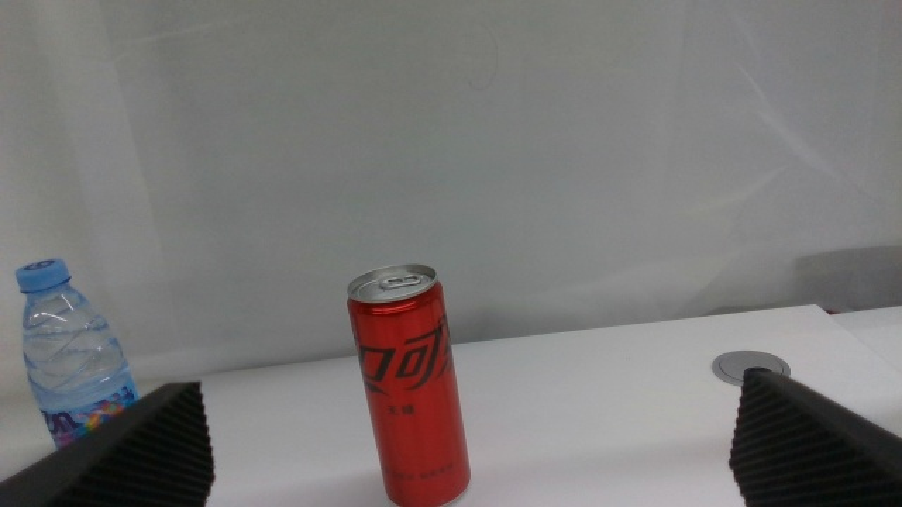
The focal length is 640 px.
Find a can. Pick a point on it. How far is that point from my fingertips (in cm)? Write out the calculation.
Where the fingertips would meet: pixel (480, 428), depth ≈ 11.9 cm
Can: pixel (410, 383), depth ≈ 36.0 cm
Ahead = object depth - fingertip depth = 36.0 - 11.9 = 24.1 cm
Right of the fingertips ≈ -2.4 cm
Down from the fingertips ≈ 4.0 cm
Total distance = sqrt(ahead^2 + right^2 + down^2) = sqrt(24.1^2 + (-2.4)^2 + 4.0^2) = 24.5 cm
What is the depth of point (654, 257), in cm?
62.1
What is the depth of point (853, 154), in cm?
60.4
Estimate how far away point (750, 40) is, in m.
0.561
